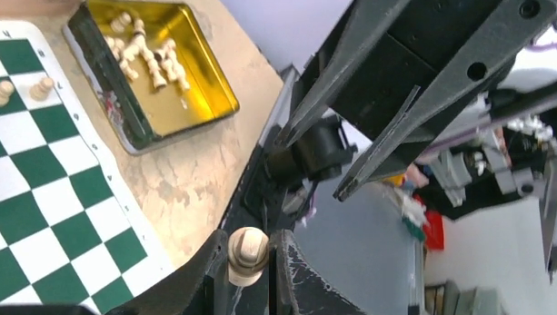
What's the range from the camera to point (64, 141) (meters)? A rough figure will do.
0.4 metres.
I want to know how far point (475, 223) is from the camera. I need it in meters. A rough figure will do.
2.9 metres.
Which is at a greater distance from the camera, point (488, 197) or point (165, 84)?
Point (488, 197).
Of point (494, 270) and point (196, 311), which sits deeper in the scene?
Point (494, 270).
